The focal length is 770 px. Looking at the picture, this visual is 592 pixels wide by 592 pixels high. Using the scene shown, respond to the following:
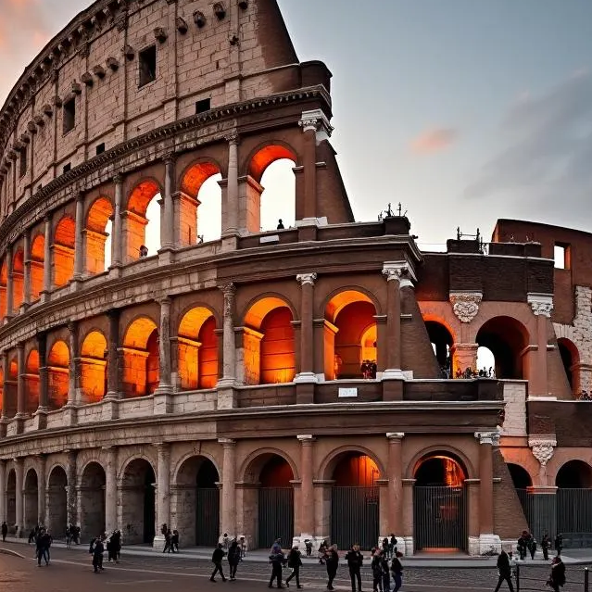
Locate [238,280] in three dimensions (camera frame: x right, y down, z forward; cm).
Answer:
(-233, -62, 3200)

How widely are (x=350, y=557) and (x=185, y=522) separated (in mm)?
14061

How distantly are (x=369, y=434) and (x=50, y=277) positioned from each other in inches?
845

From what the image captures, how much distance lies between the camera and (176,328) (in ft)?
112

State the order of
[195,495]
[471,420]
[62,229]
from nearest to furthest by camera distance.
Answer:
[471,420], [195,495], [62,229]

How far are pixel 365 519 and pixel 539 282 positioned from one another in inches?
545

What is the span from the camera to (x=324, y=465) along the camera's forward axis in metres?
29.3

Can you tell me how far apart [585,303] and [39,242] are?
99.4 ft

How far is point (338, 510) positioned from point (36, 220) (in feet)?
83.2

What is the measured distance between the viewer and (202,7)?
36437mm

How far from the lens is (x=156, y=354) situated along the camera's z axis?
124 ft

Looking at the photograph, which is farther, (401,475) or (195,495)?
(195,495)

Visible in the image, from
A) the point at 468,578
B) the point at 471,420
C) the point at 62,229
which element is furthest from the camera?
the point at 62,229

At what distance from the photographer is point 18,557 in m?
32.3

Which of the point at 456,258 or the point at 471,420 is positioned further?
the point at 456,258

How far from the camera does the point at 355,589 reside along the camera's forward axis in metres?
20.3

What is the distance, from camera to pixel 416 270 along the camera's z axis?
3419cm

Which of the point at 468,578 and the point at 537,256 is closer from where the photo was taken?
the point at 468,578

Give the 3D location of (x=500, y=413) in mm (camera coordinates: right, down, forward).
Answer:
(7656, 4393, 28332)

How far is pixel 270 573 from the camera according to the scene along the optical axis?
25.4m

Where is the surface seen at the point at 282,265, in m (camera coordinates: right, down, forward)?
(-0.54, -1.20, 31.15)

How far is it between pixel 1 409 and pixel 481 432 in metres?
31.3

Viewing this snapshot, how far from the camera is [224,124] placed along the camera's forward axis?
111 ft
